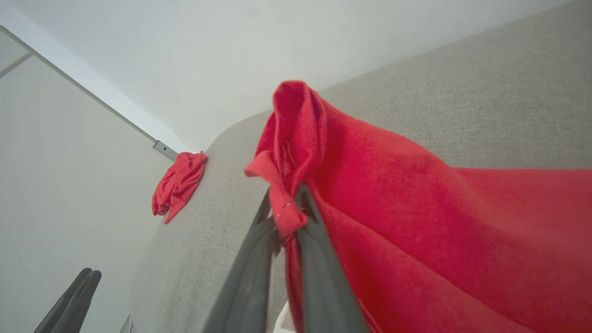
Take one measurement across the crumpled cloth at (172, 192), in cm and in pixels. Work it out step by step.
Real span ≈ 18.6 cm
Edge pixels: (158, 215), (200, 151)
Span in the image = √((200 - 158)² + (215 - 151)²) = 77 px
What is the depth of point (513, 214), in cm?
13.6
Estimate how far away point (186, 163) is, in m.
0.525
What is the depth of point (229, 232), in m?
0.312
